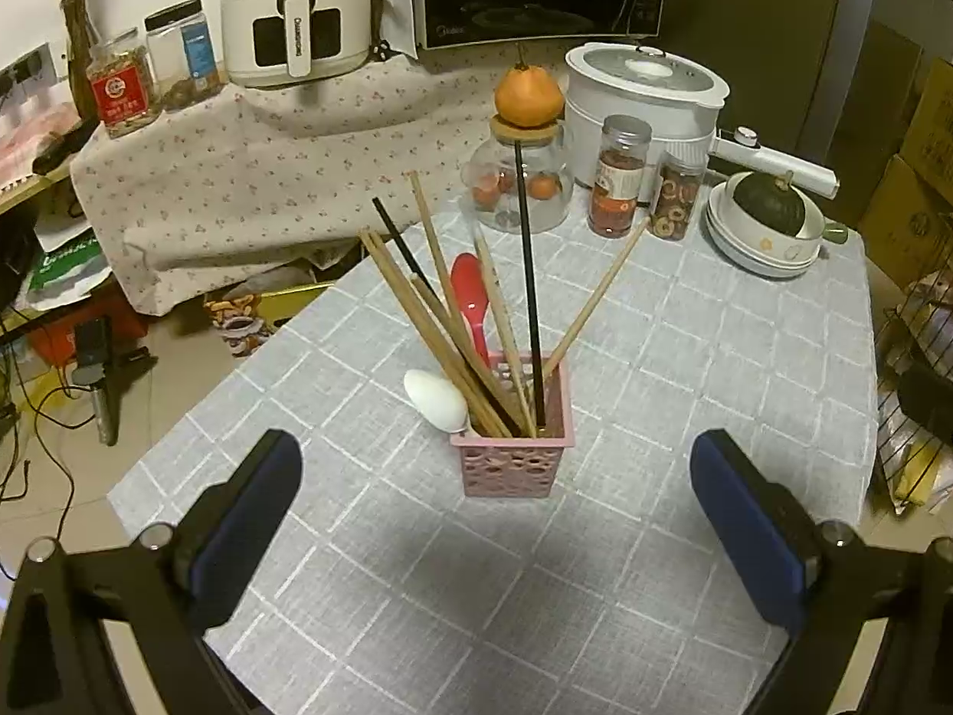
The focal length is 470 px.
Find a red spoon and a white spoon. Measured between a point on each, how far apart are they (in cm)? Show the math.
Red spoon: at (466, 272), depth ≈ 30.3 cm
White spoon: at (431, 393), depth ≈ 26.9 cm
Offset in the image plane ≈ 7.4 cm
Depth offset = 30.3 - 26.9 = 3.4 cm
Distance = sqrt(offset in the image plane^2 + depth offset^2) = sqrt(7.4^2 + 3.4^2) = 8.1 cm
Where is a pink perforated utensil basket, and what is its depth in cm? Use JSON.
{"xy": [499, 469], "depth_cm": 31.2}
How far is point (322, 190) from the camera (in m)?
0.69
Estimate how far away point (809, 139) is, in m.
0.69
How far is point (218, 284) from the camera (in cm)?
67.4
